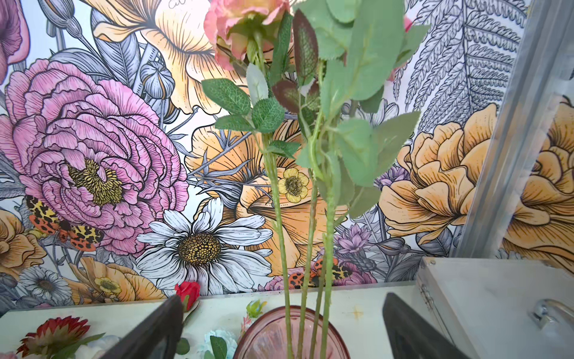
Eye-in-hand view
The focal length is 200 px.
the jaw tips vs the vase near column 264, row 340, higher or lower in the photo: higher
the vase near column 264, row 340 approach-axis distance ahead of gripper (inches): 1.8
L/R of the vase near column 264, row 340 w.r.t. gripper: left
